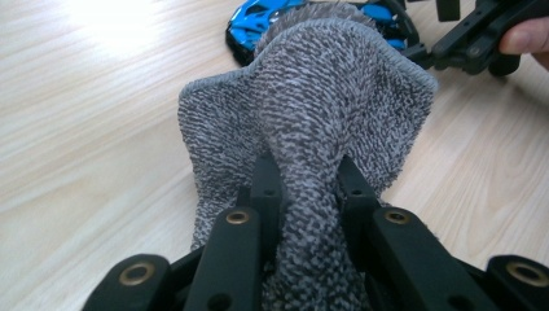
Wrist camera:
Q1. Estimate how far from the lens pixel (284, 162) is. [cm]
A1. 8.3 cm.

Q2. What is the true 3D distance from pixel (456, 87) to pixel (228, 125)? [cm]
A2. 23.9 cm.

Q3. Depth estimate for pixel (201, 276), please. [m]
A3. 0.052 m.

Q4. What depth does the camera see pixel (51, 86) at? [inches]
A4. 7.1 in.

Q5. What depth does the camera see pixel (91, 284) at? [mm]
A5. 133 mm.

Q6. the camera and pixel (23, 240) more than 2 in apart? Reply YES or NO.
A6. YES.

